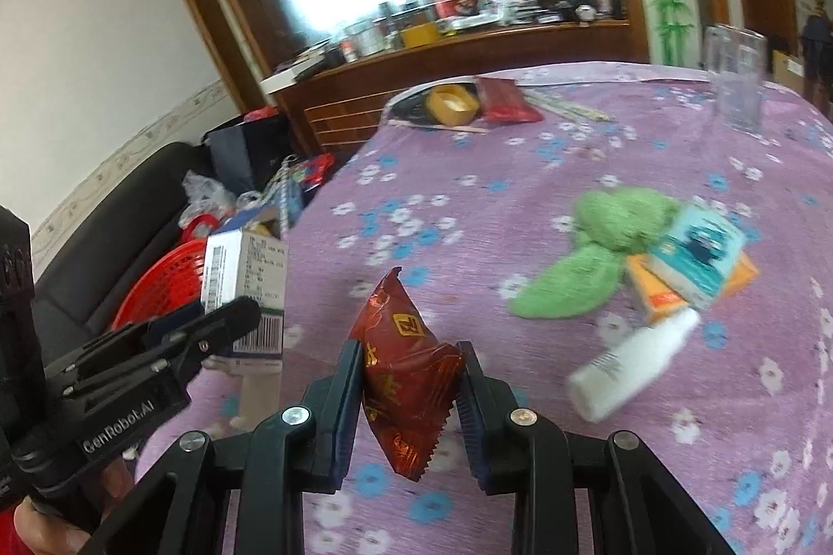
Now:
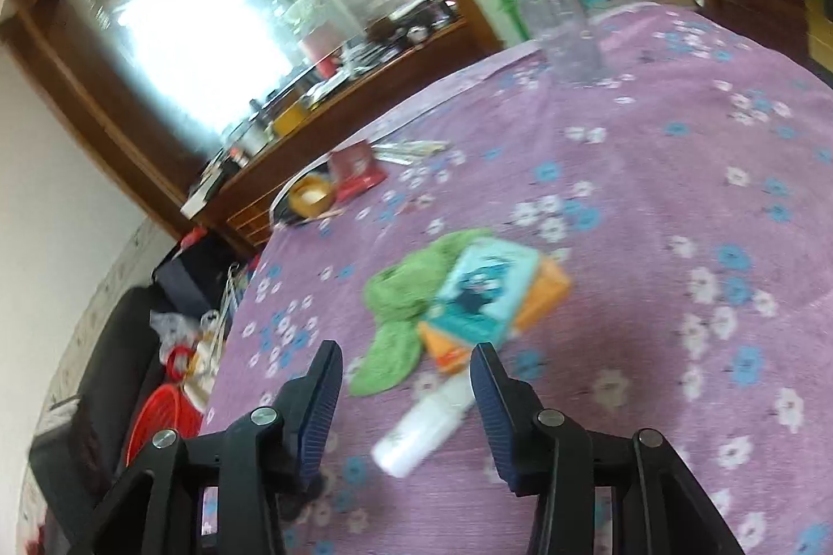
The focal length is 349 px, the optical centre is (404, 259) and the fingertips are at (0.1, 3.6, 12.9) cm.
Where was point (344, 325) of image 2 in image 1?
[500, 235]
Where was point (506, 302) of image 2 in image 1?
[727, 265]
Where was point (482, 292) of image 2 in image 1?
[709, 248]
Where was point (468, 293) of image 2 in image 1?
[697, 243]
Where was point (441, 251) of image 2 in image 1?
[659, 198]
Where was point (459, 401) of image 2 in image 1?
[669, 348]
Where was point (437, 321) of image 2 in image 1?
[669, 258]
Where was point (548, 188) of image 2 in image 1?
[717, 195]
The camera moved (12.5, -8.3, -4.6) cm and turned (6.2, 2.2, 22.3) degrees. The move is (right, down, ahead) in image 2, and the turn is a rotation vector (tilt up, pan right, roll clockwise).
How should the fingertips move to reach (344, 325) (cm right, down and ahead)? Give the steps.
Match in image 1: (500, 235)
Lens distortion: small
Without the rotation = (500, 235) rotated by (-6.2, -2.2, -22.3) degrees = (477, 240)
Parallax in x = 477 - 344 = 133 px
Pixels from centre = 477 - 404 = 73 px
Depth = (focal length * move right - pixels from centre * move ahead) / parallax = (349 * 12.5 - 73 * (-4.6)) / 133 = (4362.5 - (-335.8)) / 133 = 4698.3 / 133 = 35.3 cm
Right of the camera ≈ -6.2 cm
Down from the camera ≈ 6.9 cm
Offset = (right, down, depth) - fingertips = (-6.2, 6.9, 35.3) - (0.1, 3.6, 12.9) = (-6.3, 3.3, 22.4) cm
Would closing now pinch that exact spot? no
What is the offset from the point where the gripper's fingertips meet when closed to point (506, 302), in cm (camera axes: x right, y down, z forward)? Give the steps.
Match in image 1: (727, 265)
Lens distortion: too large to triangulate
Depth ≈ 20.4 cm
Right of the camera ≈ 6.2 cm
Down from the camera ≈ 2.6 cm
Offset = (right, down, depth) - fingertips = (6.2, 2.6, 20.4) - (0.1, 3.6, 12.9) = (6.1, -1.0, 7.5) cm
Would closing now pinch that exact spot? no
